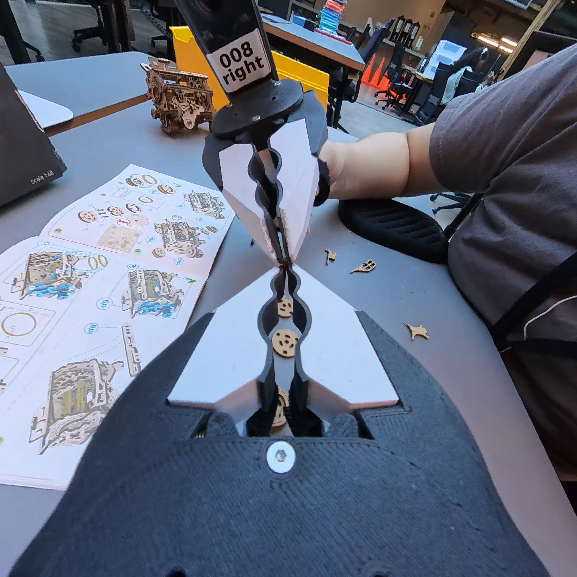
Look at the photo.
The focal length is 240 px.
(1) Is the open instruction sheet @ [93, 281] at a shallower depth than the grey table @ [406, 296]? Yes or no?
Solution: yes
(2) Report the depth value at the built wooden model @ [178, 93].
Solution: 35.0cm
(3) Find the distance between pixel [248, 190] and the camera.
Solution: 14.2cm
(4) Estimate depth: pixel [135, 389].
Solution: 6.8cm
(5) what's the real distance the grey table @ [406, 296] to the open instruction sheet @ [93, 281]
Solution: 31.2cm
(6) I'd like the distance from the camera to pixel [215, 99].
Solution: 46.3cm
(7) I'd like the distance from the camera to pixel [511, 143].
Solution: 27.6cm
